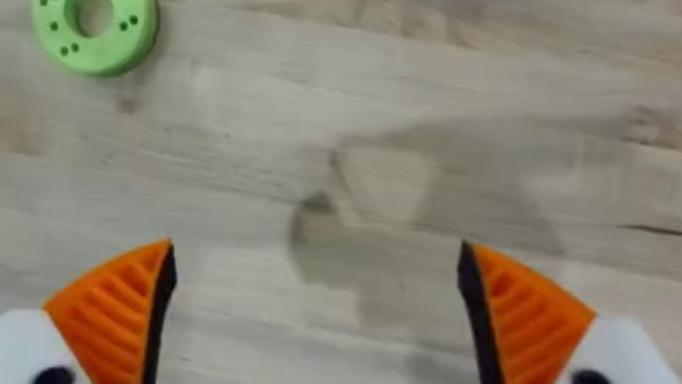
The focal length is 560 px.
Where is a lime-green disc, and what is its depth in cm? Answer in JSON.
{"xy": [103, 55], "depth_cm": 40.8}
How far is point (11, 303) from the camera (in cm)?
46.0
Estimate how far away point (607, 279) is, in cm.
41.9
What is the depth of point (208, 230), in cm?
43.9
